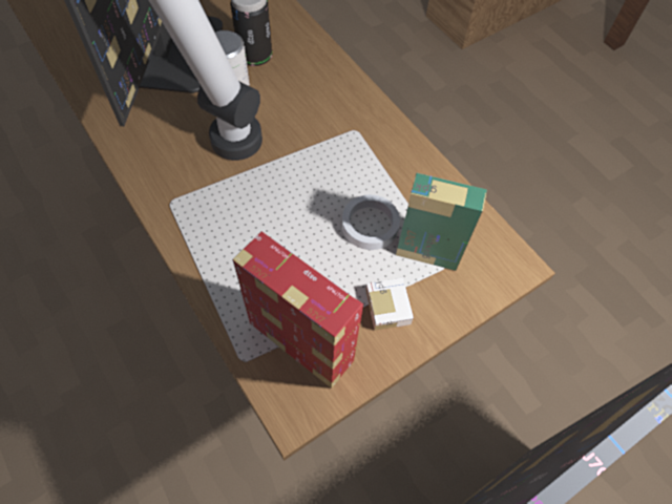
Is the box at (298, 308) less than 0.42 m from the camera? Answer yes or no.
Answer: no
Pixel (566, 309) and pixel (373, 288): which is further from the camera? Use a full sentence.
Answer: Checking pixel (566, 309) against pixel (373, 288), the farther from the camera turns out to be pixel (566, 309).
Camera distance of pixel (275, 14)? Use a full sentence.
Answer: Pixel (275, 14) has a depth from the camera of 1.286 m.
